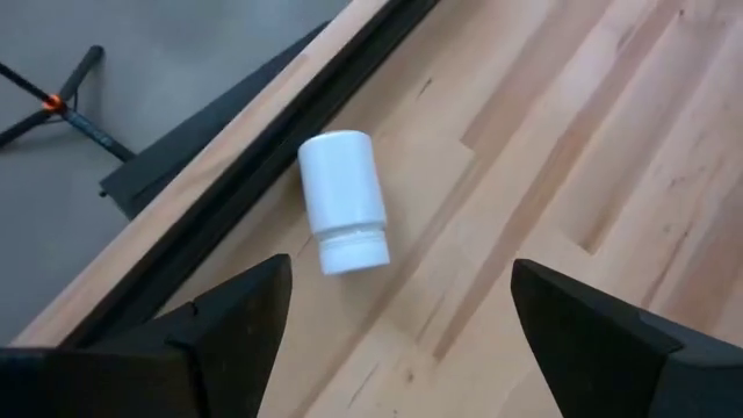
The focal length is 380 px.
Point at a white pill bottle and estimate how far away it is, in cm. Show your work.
Location: (337, 155)
Opposite edges: (330, 132), (358, 270)
Apparent size = sqrt((358 - 330)**2 + (270 - 132)**2) = 141 px
True size ~ 7.1 cm
Distance = focal length * true size / apparent size = 380 * 7.1 / 141 = 19.1 cm
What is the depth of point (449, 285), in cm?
22.3
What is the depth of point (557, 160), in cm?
24.8
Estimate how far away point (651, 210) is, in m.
0.251
